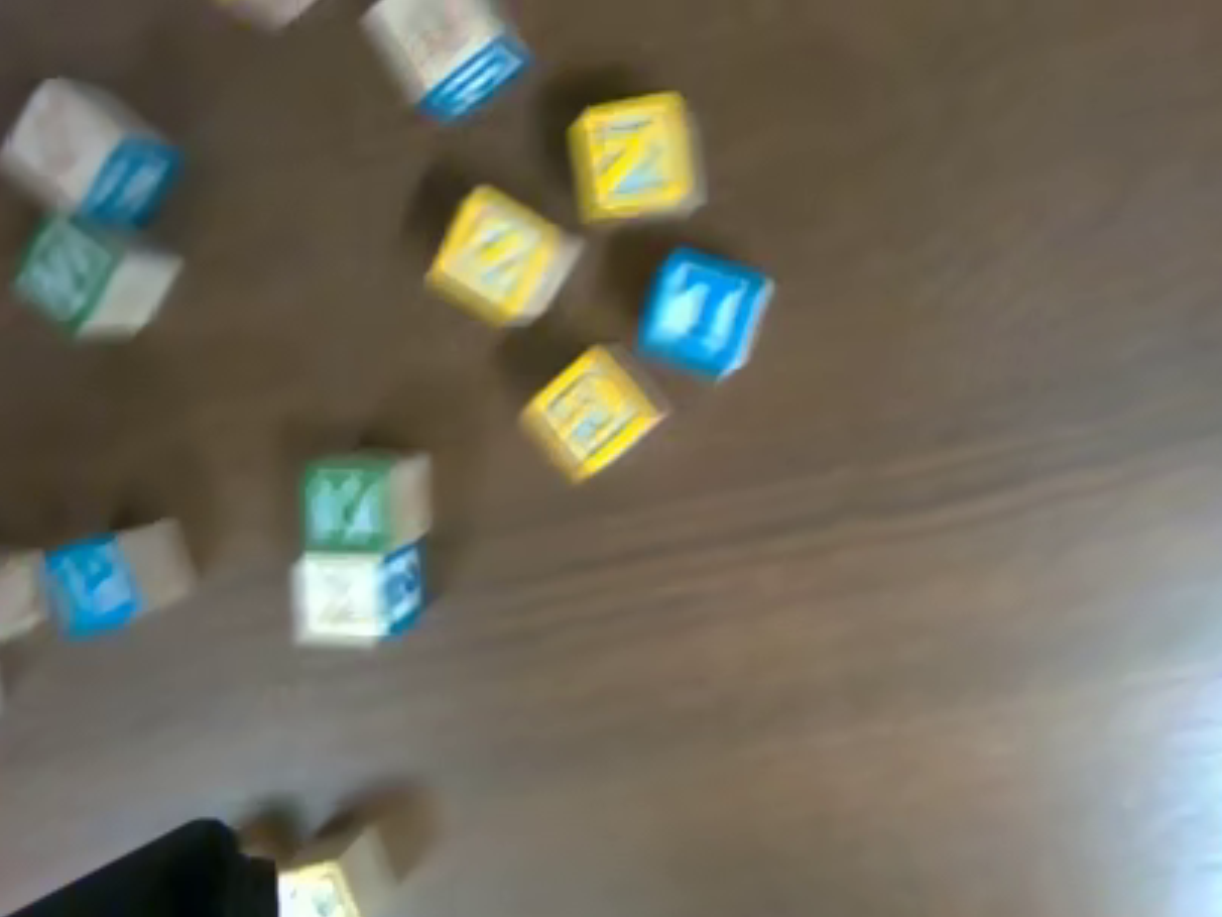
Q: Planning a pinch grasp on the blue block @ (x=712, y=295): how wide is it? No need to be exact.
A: Roughly 3 centimetres
